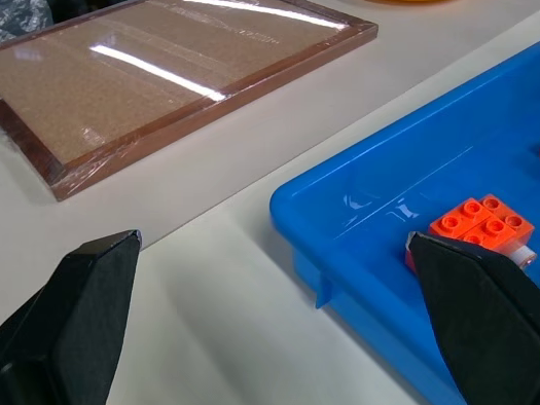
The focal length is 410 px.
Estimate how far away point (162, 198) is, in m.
0.275
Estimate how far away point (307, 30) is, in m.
0.412
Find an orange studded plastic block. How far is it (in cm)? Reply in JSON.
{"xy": [470, 213], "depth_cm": 21.9}
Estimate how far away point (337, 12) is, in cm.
44.0
